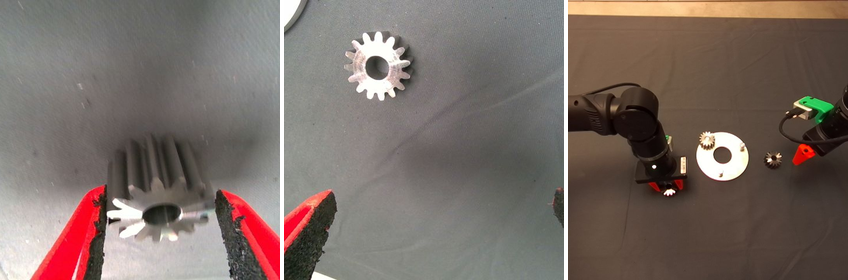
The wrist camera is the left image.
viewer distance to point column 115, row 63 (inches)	3
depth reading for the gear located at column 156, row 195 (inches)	3
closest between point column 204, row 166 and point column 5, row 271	point column 204, row 166
